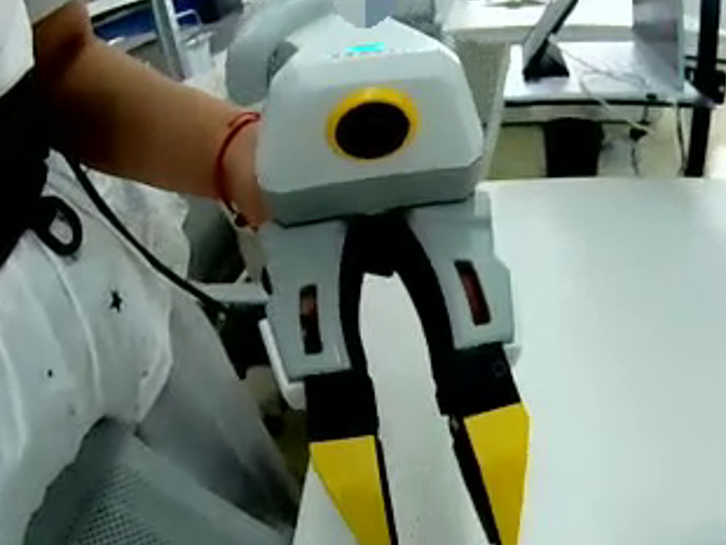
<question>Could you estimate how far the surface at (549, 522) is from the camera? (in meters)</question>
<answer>Roughly 0.265 m.</answer>
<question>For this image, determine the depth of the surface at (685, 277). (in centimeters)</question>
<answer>It's 40.3 cm away.</answer>
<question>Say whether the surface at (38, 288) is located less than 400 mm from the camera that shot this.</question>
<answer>Yes.</answer>
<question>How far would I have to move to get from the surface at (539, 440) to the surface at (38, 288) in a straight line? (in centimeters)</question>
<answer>About 31.8 cm.</answer>
